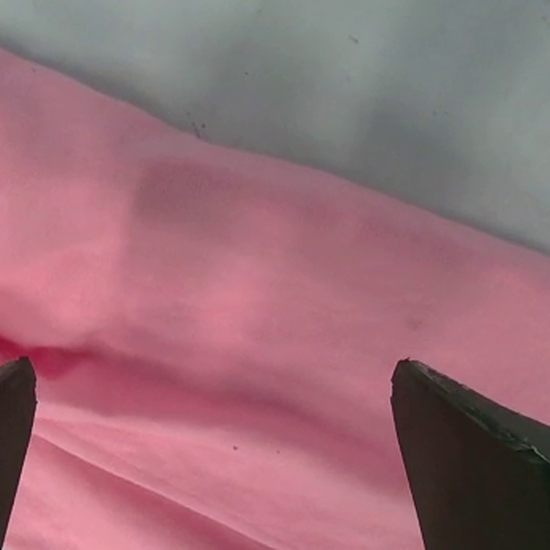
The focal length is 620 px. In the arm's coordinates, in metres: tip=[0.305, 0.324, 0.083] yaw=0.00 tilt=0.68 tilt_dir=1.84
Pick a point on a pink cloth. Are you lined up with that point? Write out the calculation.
Pink cloth: pixel (226, 329)
Where the gripper would land if it went straight down: (252, 312)
Offset right in the image ≈ -0.008 m
Offset up in the image ≈ -0.006 m
Image right, in the arm's axes = (cos(yaw), sin(yaw)) = (cos(0.00), sin(0.00)) = (1.000, 0.000)
Image up, in the arm's axes = (-sin(yaw), cos(yaw)) = (0.000, 1.000)
Move = offset right × image right + offset up × image up = -0.008 × (1.000, 0.000) + (-0.006) × (0.000, 1.000) = (-0.008, -0.006) m
Target = tip + move = (0.305, 0.324) + (-0.008, -0.006) = (0.297, 0.318) m
Distance to move = √((-0.008)² + (-0.006)²) = 0.010 m
Lined up (within 0.02 m)? 0.010 < 0.02, so yes
